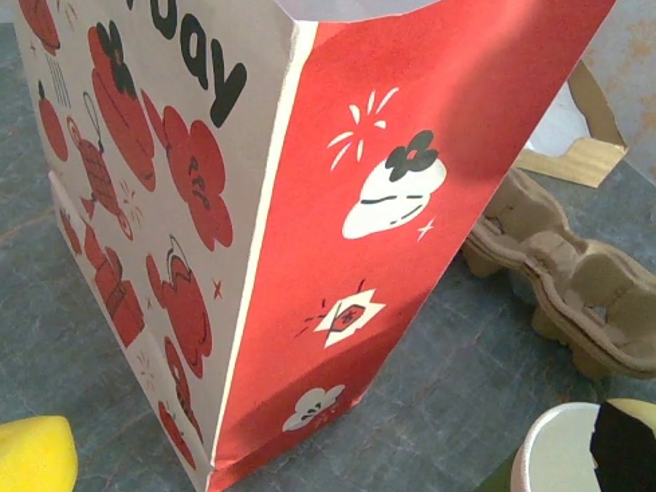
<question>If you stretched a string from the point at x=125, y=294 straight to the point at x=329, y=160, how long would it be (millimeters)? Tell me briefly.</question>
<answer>Approximately 198mm.</answer>
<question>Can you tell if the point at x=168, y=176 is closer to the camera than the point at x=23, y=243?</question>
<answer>yes</answer>
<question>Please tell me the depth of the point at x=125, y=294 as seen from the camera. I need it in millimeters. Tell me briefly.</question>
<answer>Roughly 280mm from the viewpoint.</answer>
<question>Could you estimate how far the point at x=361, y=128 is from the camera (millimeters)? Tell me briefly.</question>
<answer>I'd estimate 122mm.</answer>
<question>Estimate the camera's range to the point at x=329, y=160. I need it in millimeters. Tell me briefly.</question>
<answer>Estimated at 121mm.</answer>
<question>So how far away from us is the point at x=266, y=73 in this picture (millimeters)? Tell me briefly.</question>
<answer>I'd say 92mm.</answer>
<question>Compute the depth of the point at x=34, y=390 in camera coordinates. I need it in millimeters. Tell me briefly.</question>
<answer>Maybe 288mm.</answer>
